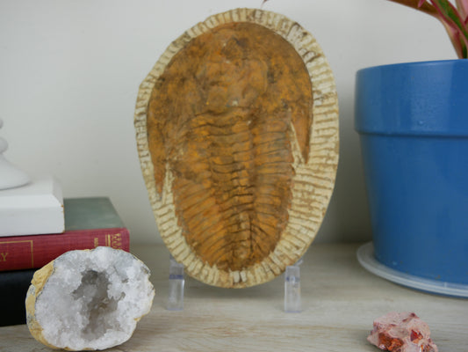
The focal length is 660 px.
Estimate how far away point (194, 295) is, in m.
0.502
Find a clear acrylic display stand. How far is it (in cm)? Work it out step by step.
Pixel: (180, 283)
Edges: (169, 285), (299, 289)
Apparent size = sqrt((299 - 169)^2 + (289 - 285)^2) = 130 px
Physical size: about 9.4 cm
Depth = focal length * physical size / apparent size = 660 * 9.4 / 130 = 47.7 cm
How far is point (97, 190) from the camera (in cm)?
62.1
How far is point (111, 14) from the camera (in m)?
0.599
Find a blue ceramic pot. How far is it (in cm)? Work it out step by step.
Pixel: (416, 165)
Edges: (407, 63), (427, 278)
Apparent size = sqrt((427 - 407)^2 + (278 - 63)^2) = 216 px
Physical size: about 16.1 cm
Depth = focal length * physical size / apparent size = 660 * 16.1 / 216 = 49.2 cm
